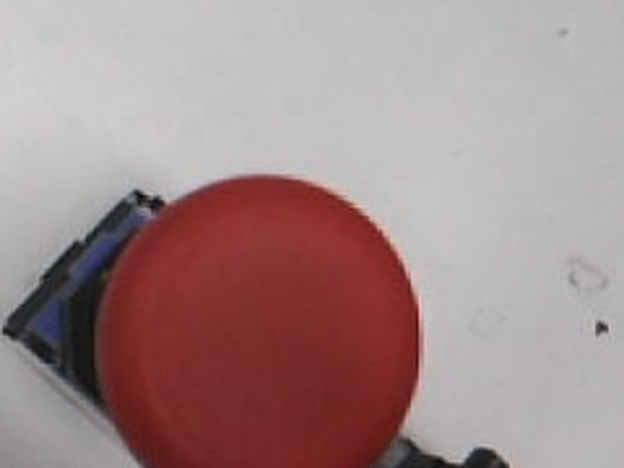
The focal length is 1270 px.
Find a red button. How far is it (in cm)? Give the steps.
Location: (261, 315)
Opposite edges: (97, 345), (419, 345)
Size in pixels = 419 - 97 = 322 px
True size ≈ 3.8 cm
Distance = focal length × true size / size in pixels = 1270 × 3.8 / 322 = 15.0 cm
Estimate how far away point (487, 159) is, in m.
0.241
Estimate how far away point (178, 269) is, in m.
0.142
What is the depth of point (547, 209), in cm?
24.5
